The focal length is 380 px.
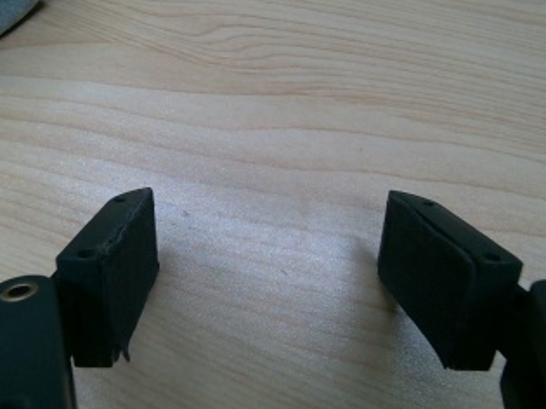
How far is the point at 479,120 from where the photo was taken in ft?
0.459

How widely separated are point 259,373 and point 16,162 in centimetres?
9.9

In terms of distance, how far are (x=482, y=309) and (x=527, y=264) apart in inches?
2.28

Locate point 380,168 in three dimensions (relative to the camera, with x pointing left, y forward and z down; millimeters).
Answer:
(-34, 126, -12)

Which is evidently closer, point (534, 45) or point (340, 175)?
point (340, 175)

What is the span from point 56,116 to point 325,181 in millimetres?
94

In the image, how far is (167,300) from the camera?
0.323 feet

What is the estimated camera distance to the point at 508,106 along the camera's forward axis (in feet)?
0.475

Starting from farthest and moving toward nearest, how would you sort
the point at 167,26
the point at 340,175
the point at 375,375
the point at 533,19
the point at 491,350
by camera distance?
the point at 533,19
the point at 167,26
the point at 340,175
the point at 375,375
the point at 491,350

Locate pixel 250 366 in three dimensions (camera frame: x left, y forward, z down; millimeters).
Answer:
(6, 93, 40)

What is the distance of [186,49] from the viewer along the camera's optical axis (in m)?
0.145

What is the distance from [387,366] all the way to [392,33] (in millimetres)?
129

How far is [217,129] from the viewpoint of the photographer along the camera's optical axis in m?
0.127

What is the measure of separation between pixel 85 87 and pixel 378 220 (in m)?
0.112

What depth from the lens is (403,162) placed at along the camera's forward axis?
0.420ft

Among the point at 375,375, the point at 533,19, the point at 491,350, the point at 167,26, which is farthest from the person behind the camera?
the point at 533,19

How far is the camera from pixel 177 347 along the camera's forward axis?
0.093 m

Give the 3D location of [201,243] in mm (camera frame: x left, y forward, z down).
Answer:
(21, 107, 11)

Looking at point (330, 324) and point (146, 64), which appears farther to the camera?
point (146, 64)

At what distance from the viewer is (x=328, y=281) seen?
10.6cm

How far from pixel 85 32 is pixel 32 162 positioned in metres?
0.064

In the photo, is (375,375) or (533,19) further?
(533,19)

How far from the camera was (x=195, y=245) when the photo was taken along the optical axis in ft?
0.350
